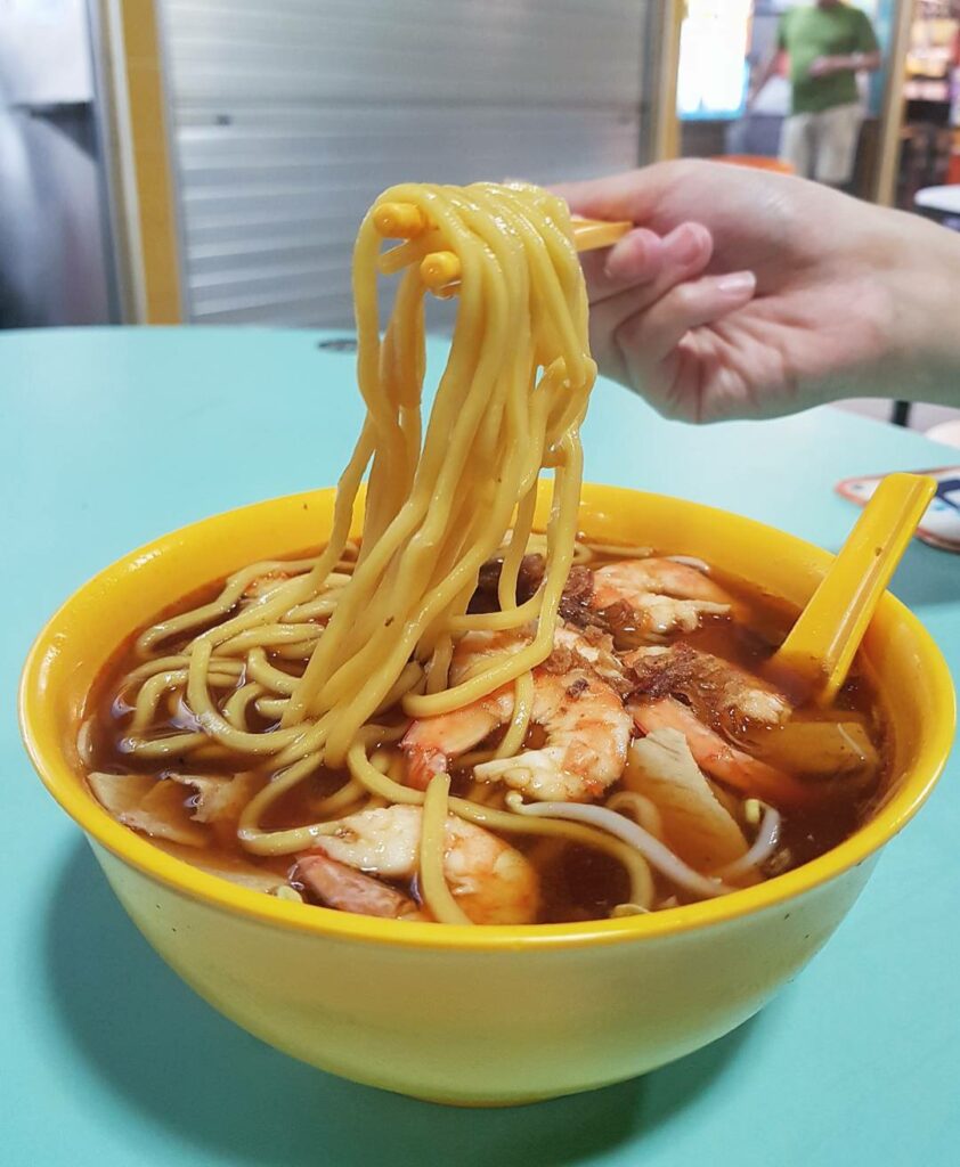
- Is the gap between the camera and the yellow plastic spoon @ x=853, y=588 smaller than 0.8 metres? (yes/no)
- Yes
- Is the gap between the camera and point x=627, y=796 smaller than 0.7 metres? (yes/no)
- Yes
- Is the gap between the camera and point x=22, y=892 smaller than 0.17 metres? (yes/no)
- No
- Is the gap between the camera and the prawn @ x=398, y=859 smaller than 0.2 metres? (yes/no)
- No
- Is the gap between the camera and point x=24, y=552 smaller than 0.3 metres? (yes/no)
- No
